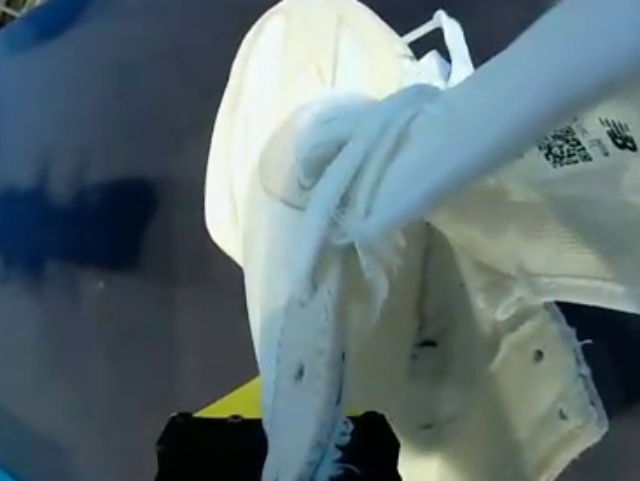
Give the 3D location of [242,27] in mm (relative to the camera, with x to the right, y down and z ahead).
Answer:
(-51, -148, 221)

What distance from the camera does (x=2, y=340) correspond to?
292mm

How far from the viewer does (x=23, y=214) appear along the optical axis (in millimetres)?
274

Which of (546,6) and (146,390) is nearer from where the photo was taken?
(546,6)

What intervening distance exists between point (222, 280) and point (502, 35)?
24.1 centimetres

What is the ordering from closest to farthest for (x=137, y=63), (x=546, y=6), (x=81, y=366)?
1. (x=546, y=6)
2. (x=137, y=63)
3. (x=81, y=366)

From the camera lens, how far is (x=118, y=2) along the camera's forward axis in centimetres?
24.4

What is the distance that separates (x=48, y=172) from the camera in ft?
0.865

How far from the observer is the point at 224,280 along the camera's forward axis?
0.230 meters

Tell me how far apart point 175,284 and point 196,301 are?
20 millimetres

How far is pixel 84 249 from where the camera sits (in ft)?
0.838

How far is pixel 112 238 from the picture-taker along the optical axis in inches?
9.77

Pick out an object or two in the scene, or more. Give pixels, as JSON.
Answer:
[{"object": "shoe", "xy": [424, 245]}]

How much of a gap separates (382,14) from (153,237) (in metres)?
0.216

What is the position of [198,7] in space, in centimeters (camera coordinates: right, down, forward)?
(-8.7, -17.6, 22.8)

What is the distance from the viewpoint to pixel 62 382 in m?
0.271

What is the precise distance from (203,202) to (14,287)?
0.251 meters

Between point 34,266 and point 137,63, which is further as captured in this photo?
point 34,266
